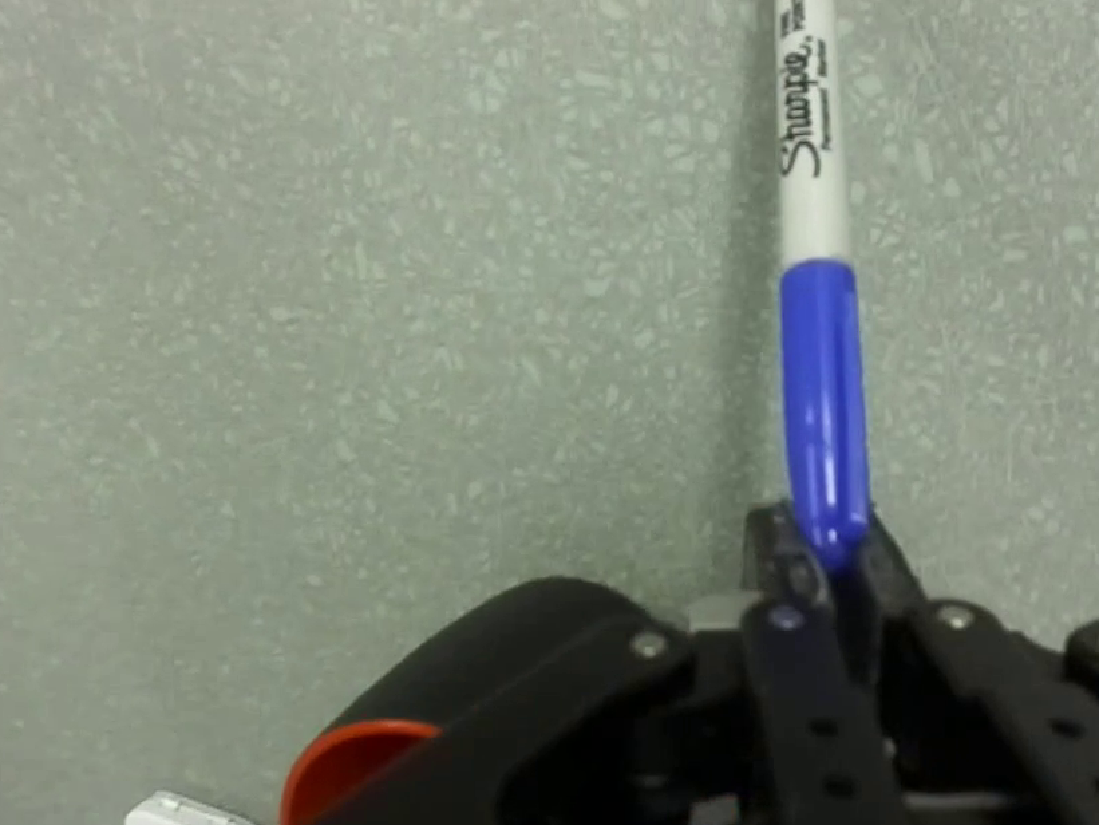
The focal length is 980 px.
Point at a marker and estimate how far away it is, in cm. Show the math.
Location: (817, 279)
Opposite edges: (781, 271), (850, 267)
Apparent size = sqrt((850 - 781)^2 + (271 - 267)^2) = 69 px
True size ≈ 1.2 cm
Depth = focal length * true size / apparent size = 980 * 1.2 / 69 = 17.0 cm
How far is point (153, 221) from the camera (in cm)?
29.8
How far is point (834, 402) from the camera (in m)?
0.165
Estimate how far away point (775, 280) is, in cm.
24.3
